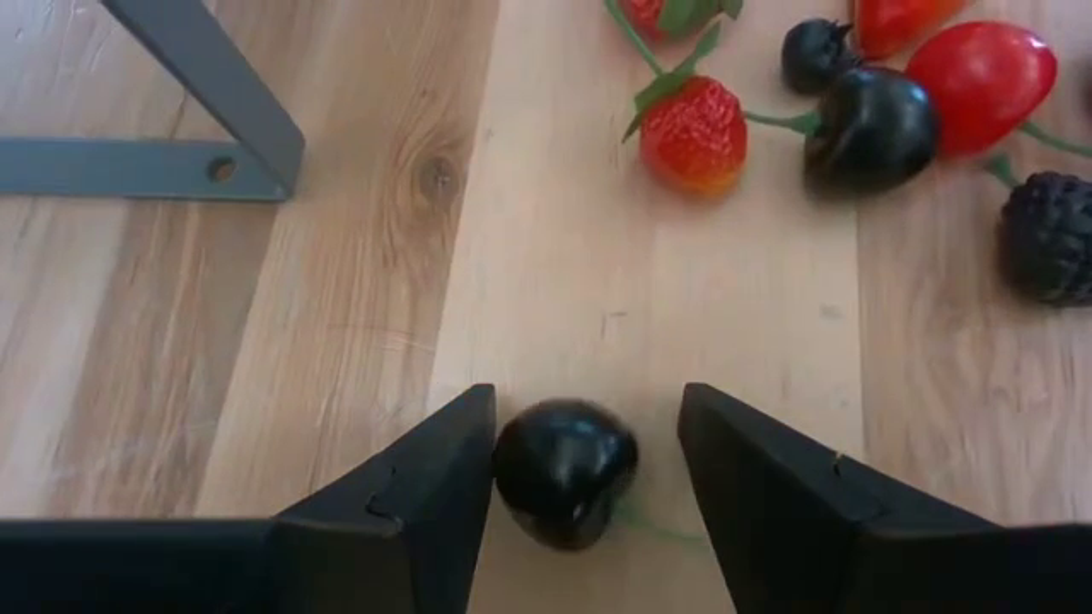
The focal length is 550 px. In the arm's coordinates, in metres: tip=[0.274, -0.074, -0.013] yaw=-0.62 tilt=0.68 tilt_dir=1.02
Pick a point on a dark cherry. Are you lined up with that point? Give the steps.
Dark cherry: at (563, 473)
Going straight down, the gripper lands at: (600, 408)
Error right in the image ≈ -0.007 m
Error up in the image ≈ -0.012 m
Image right, in the arm's axes = (cos(yaw), sin(yaw)) = (cos(-0.62), sin(-0.62)) = (0.814, -0.581)
Image up, in the arm's axes = (-sin(yaw), cos(yaw)) = (0.581, 0.814)
Move = error right × image right + error up × image up = -0.007 × (0.814, -0.581) + (-0.012) × (0.581, 0.814) = (-0.013, -0.006) m
New position = tip + move = (0.274, -0.074) + (-0.013, -0.006) = (0.261, -0.080) m
Length of the move = √((-0.013)² + (-0.006)²) = 0.014 m
Lined up (within 0.02 m)? 0.014 < 0.02, so yes
